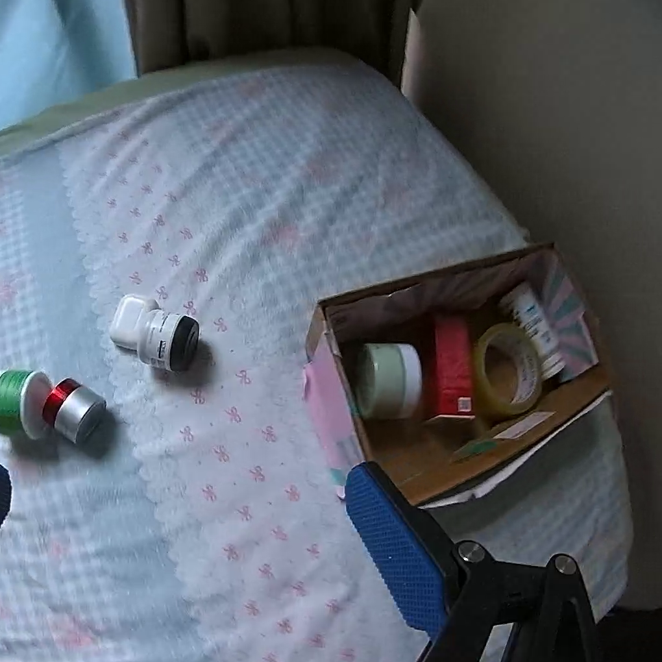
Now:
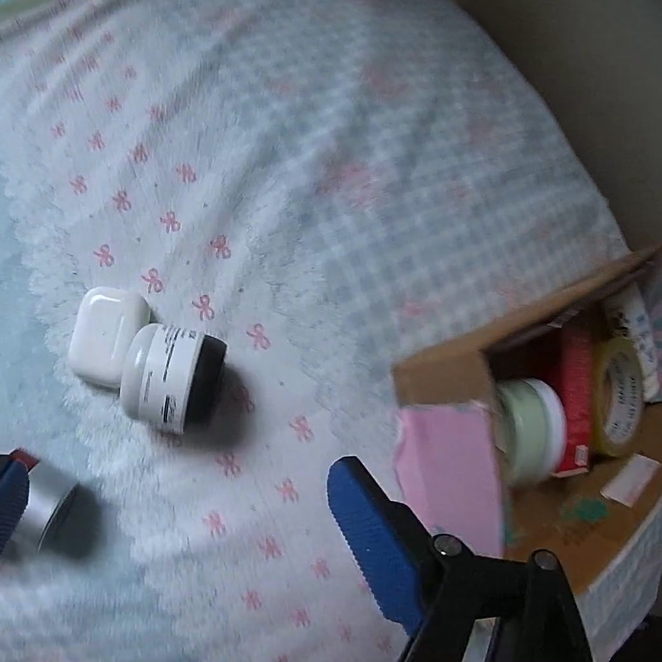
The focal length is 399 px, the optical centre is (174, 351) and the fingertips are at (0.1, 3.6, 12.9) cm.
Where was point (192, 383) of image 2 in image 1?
[173, 336]
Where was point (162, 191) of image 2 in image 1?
[171, 243]
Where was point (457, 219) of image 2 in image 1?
[361, 255]
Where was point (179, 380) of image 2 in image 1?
[166, 335]
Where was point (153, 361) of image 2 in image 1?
[154, 326]
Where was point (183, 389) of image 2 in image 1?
[169, 339]
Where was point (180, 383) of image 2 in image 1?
[167, 336]
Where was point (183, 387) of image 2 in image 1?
[168, 338]
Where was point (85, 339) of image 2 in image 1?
[119, 322]
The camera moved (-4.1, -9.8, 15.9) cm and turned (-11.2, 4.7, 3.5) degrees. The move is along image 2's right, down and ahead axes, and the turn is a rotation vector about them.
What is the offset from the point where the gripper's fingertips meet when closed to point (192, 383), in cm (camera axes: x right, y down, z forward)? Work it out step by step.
Same point in image 1: (173, 336)
Lens distortion: small
Corrected for the turn = (173, 336) rotated by (11.2, -4.7, -3.5) degrees = (136, 257)
Shift in y = 257 - 383 = -126 px
Pixels from centre = 257 - 351 = -94 px
Depth = (focal length * move down - pixels from centre * move ahead) / shift = (399 * (-9.8) - (-94) * 15.9) / (-126) = (-3910.2 - (-1494.6)) / (-126) = -2415.6 / (-126) = 19.2 cm
Right of the camera = (x - centre x) * depth / focal length = (192 - 174) * 19.2 / 399 = 0.9 cm
Down from the camera = (y - centre y) * depth / focal length = (383 - 351) * 19.2 / 399 = 1.5 cm
Offset = (right, down, depth) - fingertips = (0.9, 1.5, 19.2) - (0.1, 3.6, 12.9) = (0.8, -2.1, 6.3) cm
Would closing now pinch that exact spot? no
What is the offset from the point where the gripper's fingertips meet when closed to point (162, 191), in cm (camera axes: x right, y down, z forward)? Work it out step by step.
Same point in image 1: (171, 243)
Lens distortion: too large to triangulate
Estimated depth ~ 25.0 cm
Right of the camera ~ -0.8 cm
Down from the camera ~ -10.6 cm
Offset = (right, down, depth) - fingertips = (-0.8, -10.6, 25.0) - (0.1, 3.6, 12.9) = (-0.9, -14.2, 12.1) cm
Would closing now pinch that exact spot? no
